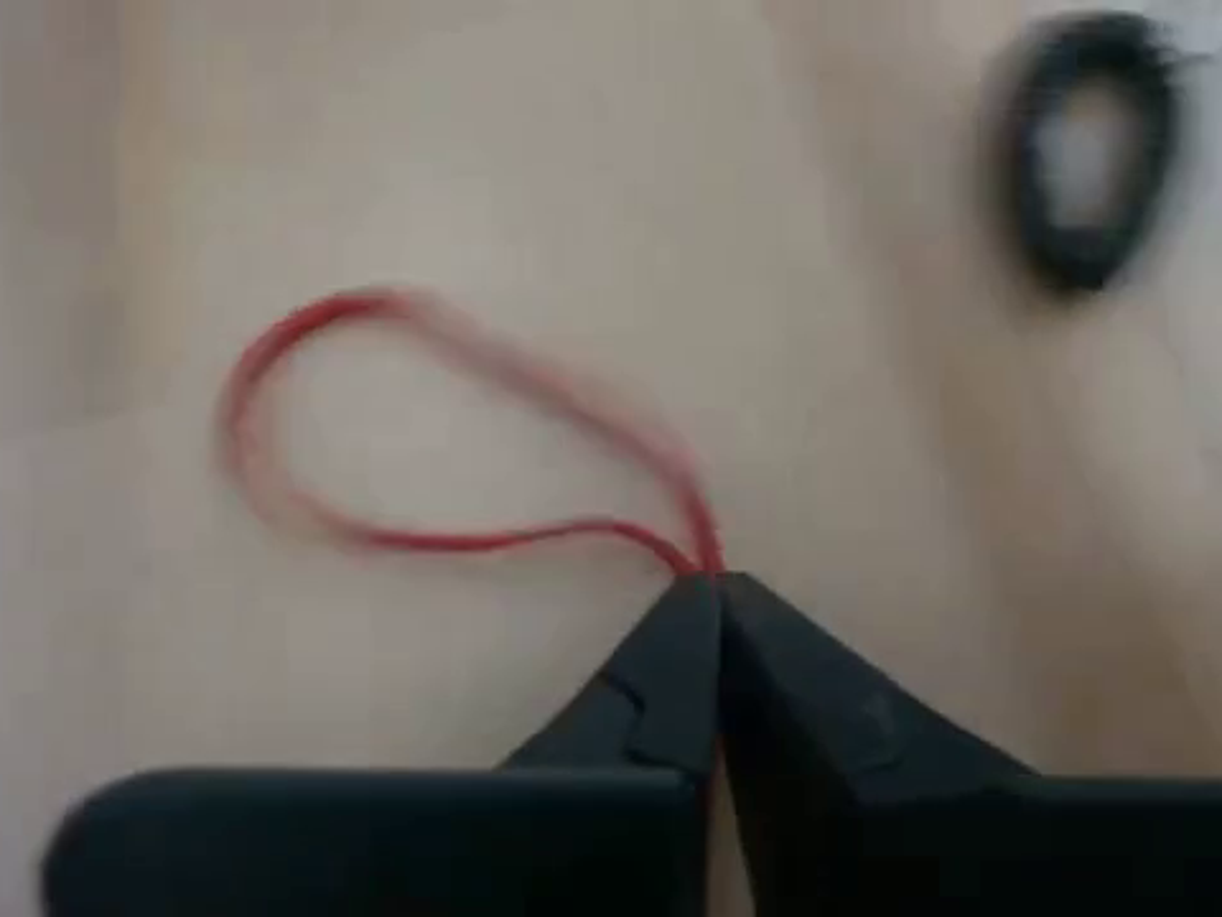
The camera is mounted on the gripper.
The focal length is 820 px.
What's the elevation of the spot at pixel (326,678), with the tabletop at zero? 0.0 centimetres
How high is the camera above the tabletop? 10.4 centimetres
